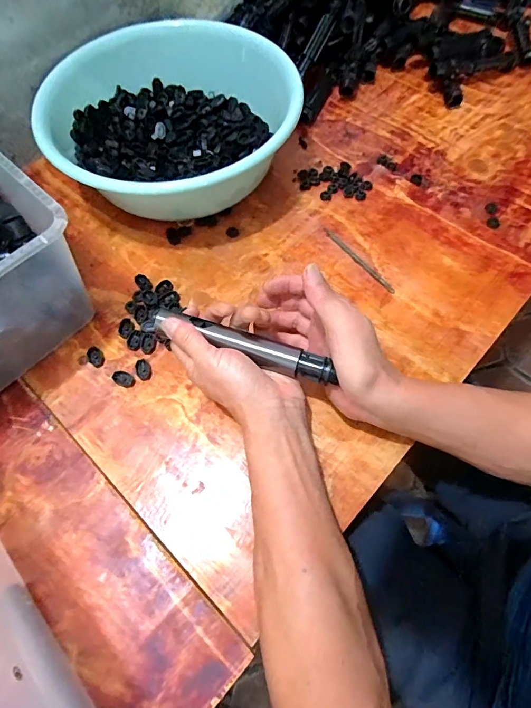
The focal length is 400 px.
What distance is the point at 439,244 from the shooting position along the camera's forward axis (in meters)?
0.474

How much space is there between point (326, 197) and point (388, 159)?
11.2cm

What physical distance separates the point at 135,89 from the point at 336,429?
21.05 inches

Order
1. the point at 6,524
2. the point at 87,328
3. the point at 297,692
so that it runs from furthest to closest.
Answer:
the point at 87,328 > the point at 6,524 > the point at 297,692

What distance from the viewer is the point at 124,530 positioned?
0.353m

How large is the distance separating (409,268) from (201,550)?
368mm

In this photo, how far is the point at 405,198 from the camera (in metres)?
0.504

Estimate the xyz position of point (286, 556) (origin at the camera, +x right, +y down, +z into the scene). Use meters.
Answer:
(0.016, 0.149, 0.292)

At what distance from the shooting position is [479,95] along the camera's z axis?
0.585m

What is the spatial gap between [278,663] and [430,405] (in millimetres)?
214

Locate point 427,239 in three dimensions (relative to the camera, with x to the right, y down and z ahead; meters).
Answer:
(0.195, -0.138, 0.477)

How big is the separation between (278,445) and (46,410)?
246 mm

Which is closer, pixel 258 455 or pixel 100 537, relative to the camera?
pixel 258 455

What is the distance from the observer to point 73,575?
33.5 cm

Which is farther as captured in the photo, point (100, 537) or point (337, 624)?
point (100, 537)

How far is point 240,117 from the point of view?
21.68 inches

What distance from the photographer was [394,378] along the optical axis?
0.319m

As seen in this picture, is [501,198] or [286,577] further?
[501,198]

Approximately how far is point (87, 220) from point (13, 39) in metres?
0.207

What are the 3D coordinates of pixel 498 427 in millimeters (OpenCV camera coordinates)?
(188, 59, 321)

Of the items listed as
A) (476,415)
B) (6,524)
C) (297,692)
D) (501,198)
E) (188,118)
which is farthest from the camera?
(188,118)

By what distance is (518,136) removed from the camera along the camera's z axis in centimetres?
54.9

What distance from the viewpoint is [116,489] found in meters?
0.368
